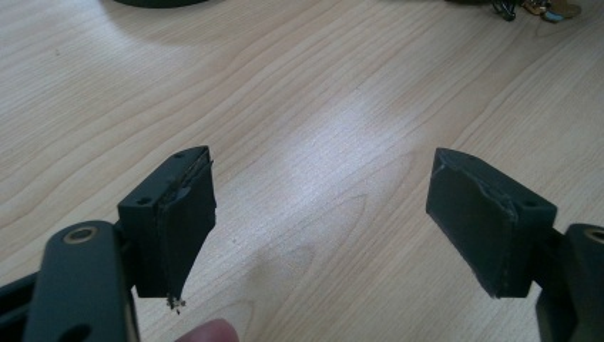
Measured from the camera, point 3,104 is 18.4cm away.
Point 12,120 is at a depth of 17.9cm.
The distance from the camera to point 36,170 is 16.5cm.
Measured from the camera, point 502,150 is 17.7cm away.
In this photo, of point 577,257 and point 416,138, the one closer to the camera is point 577,257.
